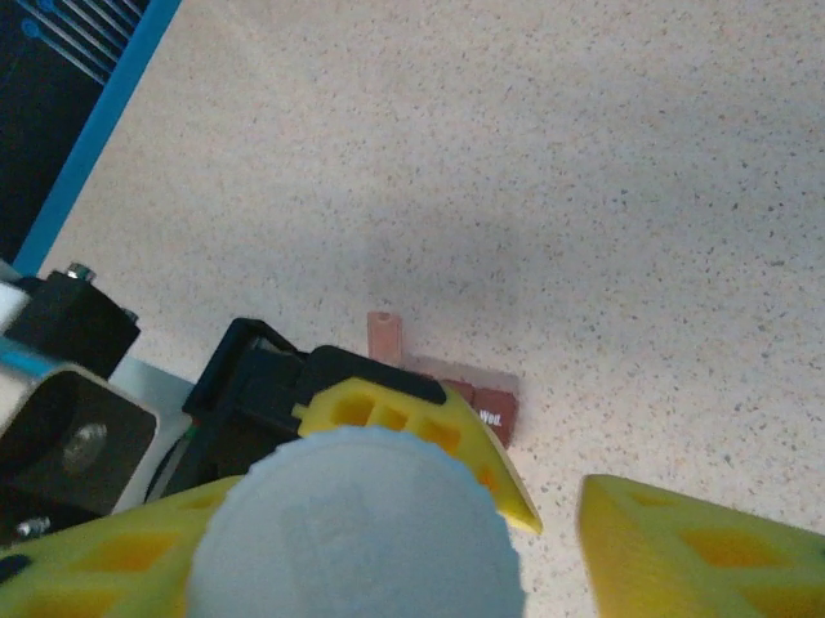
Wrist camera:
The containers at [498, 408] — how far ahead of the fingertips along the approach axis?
204mm
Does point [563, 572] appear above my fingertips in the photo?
No
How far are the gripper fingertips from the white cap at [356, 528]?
32mm
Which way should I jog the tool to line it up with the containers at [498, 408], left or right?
Right
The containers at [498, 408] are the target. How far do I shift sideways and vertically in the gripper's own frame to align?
Right 53mm and down 131mm
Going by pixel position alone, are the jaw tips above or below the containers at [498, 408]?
Below
